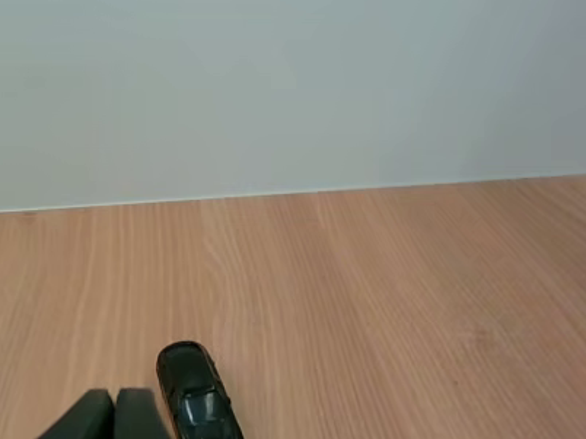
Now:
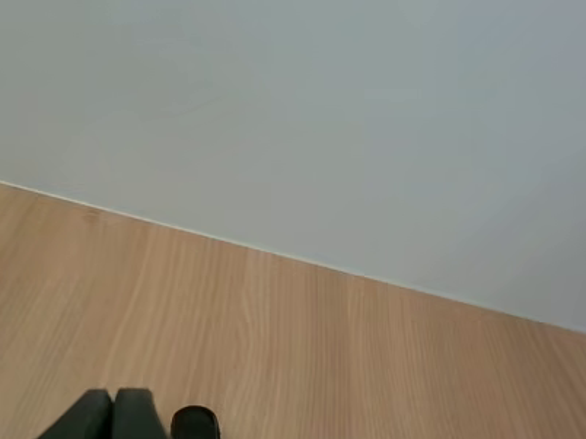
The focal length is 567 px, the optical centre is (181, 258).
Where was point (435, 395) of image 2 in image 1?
[439, 269]
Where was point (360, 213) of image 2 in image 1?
[297, 119]
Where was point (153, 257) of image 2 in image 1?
[101, 234]
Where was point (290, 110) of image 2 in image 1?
[185, 28]
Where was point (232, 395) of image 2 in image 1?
[220, 330]
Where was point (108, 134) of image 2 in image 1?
[14, 122]
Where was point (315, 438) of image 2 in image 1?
[324, 343]
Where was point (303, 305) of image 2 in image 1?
[272, 231]
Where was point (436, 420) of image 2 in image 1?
[449, 290]
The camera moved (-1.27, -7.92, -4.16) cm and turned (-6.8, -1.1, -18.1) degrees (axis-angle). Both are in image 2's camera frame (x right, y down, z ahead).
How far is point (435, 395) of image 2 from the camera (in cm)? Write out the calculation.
In image 1: (439, 269)
Lens distortion: small
With the camera's turn undone = (439, 269) rotated by (6.8, 1.1, 18.1) degrees = (445, 284)
Disparity in y = 284 − 395 = -111 px
Pixels from centre = 284 − 258 = 26 px
Depth = (focal length × move down − pixels from centre × move ahead) / disparity = (567 × (-7.92) − 26 × (-4.16)) / (-111) = (-4490.64 − (-108.16)) / (-111) = -4382.48 / (-111) = 39.5 cm
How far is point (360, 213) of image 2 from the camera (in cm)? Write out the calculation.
In image 1: (297, 119)
Lens distortion: small
With the camera's turn undone = (297, 119) rotated by (6.8, 1.1, 18.1) degrees = (362, 93)
Disparity in y = 93 − 213 = -120 px
Pixels from centre = 93 − 258 = -165 px
Depth = (focal length × move down − pixels from centre × move ahead) / disparity = (567 × (-7.92) − (-165) × (-4.16)) / (-120) = (-4490.64 − 686.4) / (-120) = -5177.04 / (-120) = 43.1 cm
